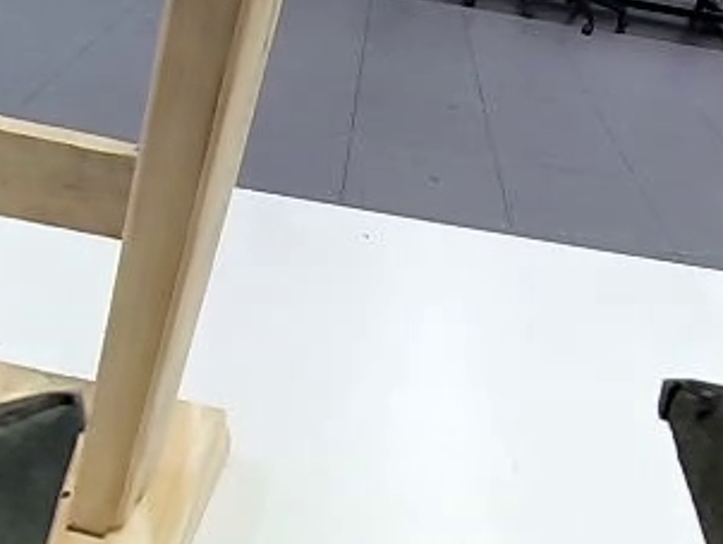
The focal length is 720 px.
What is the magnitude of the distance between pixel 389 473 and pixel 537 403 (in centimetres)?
8.2

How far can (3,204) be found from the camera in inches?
7.22

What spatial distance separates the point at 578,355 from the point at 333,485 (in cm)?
14.8

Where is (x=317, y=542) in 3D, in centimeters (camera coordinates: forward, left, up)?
(23.6, 1.5, -9.1)

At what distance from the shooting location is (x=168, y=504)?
23.1cm

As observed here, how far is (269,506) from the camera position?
0.806 ft

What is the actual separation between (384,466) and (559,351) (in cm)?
12.0

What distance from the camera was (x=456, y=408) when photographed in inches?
11.76

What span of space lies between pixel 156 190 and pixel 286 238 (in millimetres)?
223

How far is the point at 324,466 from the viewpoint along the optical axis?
0.864 ft

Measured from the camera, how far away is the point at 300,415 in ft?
0.930

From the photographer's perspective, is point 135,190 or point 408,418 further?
point 408,418

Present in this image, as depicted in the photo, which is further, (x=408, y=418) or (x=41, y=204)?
(x=408, y=418)

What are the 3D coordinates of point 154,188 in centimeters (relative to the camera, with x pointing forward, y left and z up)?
(16.5, 4.6, 1.8)

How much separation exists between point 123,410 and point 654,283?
31.6cm

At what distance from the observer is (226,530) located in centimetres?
23.7

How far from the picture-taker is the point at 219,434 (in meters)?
0.262

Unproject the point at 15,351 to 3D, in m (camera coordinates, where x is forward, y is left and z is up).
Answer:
(0.300, 0.140, -0.033)

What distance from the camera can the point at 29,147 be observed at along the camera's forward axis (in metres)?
0.176

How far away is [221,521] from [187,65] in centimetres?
15.3
